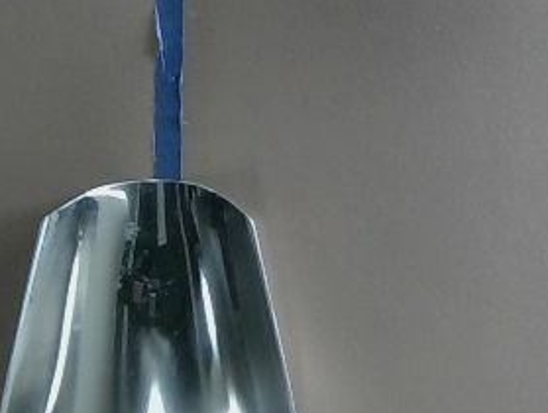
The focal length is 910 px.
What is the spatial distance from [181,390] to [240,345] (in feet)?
0.08

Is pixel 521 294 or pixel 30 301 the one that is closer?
pixel 30 301

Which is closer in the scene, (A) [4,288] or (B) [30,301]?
(B) [30,301]

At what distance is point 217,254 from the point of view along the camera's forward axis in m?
0.32

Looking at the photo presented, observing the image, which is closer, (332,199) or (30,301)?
(30,301)

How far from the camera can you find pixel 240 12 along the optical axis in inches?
12.61

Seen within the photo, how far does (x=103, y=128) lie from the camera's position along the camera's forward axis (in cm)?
32.3

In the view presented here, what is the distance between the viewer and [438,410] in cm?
32.5

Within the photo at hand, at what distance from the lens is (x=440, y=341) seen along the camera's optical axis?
32.4cm

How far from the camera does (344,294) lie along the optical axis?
32.5 cm

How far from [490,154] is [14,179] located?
6.64 inches

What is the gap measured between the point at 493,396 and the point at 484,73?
0.12m

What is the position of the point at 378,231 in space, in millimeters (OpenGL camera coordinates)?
(37, -9, -323)

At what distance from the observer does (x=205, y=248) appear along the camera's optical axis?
31.5 centimetres

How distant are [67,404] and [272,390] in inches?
2.63

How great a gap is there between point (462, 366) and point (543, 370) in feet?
0.10

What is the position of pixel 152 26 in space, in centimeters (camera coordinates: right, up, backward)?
(-4.3, 6.3, -32.1)

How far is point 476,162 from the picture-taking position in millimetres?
322

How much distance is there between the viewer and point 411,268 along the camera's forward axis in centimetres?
32.3

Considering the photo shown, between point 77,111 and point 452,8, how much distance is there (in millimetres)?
138

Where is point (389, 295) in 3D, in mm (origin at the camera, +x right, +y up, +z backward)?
(41, -32, -324)
